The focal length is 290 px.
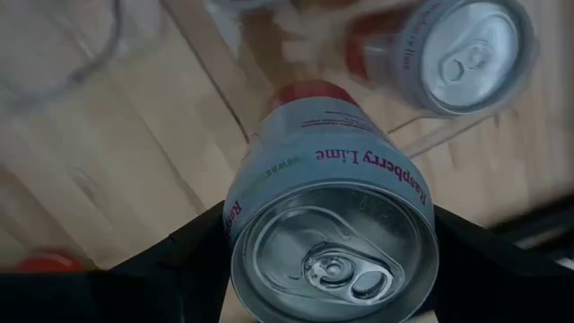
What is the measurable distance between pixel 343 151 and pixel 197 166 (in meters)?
0.23

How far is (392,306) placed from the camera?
3.11 inches

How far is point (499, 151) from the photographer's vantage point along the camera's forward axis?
0.30 m

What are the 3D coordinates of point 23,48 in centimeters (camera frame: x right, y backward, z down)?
(-21.1, -23.0, -9.1)

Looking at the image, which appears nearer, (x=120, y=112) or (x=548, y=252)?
(x=120, y=112)

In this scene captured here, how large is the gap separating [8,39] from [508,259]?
0.34 m

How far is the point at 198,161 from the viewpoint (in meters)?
0.28

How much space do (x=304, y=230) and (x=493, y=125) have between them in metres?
0.30

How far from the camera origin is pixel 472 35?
0.13 m

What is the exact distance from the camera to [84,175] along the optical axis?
0.27 m

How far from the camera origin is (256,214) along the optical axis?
2.58 inches

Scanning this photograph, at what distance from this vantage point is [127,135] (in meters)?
0.26

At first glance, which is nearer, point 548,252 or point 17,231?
point 17,231

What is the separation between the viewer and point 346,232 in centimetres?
6.9

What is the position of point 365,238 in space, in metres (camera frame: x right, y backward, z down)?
(0.018, -0.070, 0.018)

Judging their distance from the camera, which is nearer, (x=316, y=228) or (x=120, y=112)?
(x=316, y=228)

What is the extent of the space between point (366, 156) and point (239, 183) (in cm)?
3.3
